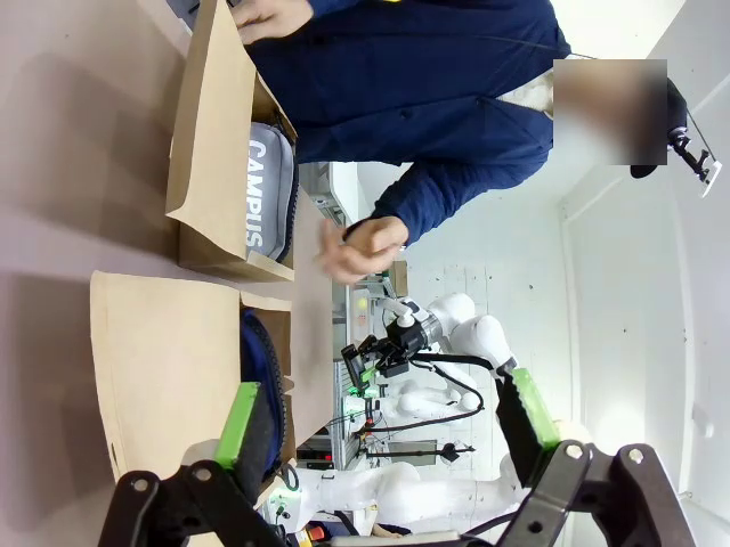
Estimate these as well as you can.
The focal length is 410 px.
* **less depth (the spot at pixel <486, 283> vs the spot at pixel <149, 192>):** spot at pixel <149, 192>
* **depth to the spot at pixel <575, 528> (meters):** 2.66
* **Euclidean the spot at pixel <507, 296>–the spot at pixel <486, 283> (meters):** 0.23
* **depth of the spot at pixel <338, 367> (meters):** 2.11
